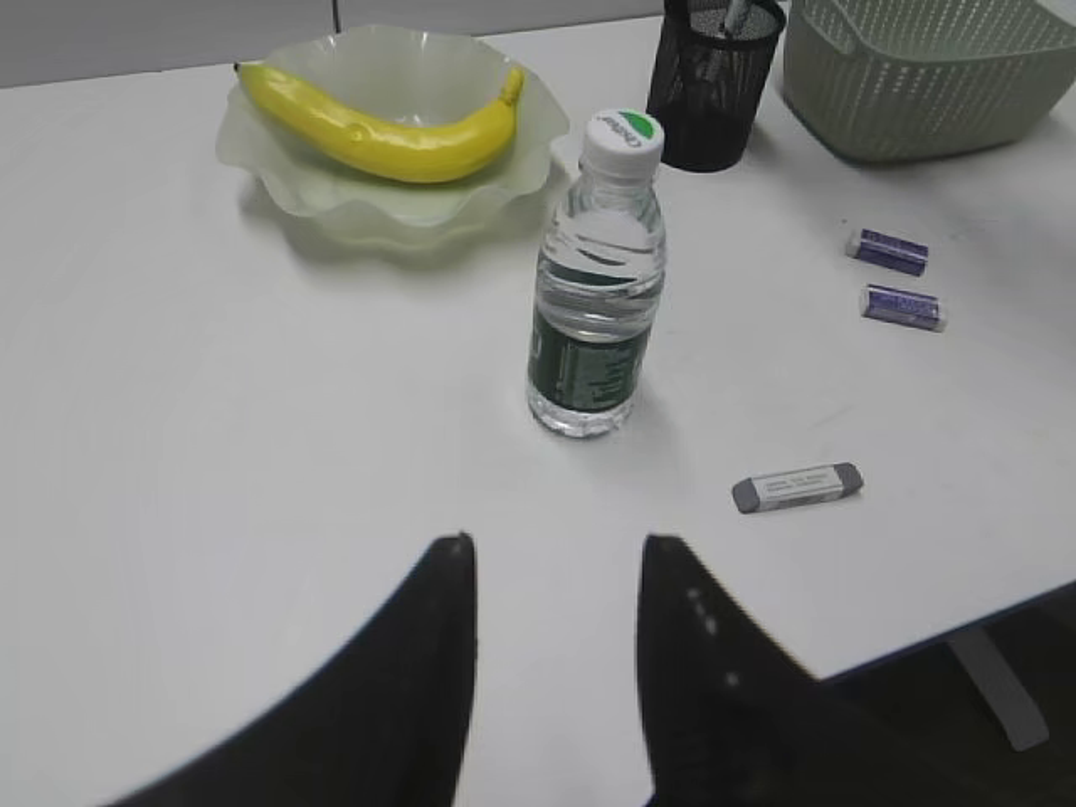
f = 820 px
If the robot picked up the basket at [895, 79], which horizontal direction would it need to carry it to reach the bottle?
left
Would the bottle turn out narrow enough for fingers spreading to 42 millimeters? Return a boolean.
false
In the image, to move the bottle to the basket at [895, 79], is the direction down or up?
up
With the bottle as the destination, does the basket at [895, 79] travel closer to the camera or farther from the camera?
closer
